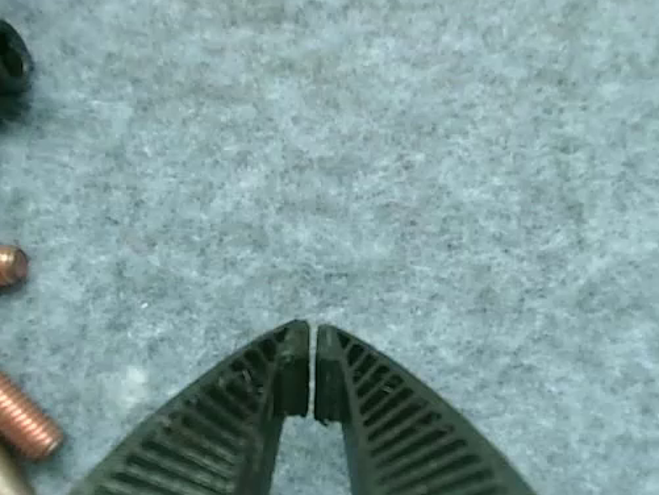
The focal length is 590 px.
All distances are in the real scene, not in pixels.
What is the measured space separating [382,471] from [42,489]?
9.5cm

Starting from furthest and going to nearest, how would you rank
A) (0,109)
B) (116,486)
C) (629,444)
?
(0,109) → (629,444) → (116,486)

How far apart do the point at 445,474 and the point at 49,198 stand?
116 mm

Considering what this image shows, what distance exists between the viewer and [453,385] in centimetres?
13.6

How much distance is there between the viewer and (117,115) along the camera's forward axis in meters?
0.150

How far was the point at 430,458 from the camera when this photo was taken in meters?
0.088

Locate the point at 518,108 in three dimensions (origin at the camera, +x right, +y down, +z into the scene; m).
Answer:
(0.046, -0.034, 0.142)

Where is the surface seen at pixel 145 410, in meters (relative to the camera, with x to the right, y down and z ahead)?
(-0.043, 0.038, 0.142)

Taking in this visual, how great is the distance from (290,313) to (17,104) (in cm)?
8.8

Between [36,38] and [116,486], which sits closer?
[116,486]

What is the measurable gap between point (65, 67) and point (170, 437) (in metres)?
0.106

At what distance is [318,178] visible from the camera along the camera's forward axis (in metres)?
0.144

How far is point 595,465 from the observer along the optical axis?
13.2 centimetres

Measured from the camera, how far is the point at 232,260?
0.144 meters

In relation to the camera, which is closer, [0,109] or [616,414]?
[616,414]

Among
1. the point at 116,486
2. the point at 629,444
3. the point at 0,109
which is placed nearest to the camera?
the point at 116,486

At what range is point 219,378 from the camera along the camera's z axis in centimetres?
10.4

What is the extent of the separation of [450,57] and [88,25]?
0.093 meters

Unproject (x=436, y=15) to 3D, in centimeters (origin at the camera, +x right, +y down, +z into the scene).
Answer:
(2.7, -5.9, 14.7)

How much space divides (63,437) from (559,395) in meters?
0.114

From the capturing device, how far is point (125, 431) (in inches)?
5.59

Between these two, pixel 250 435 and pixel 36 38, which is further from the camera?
pixel 36 38

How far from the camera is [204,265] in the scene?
0.473 ft
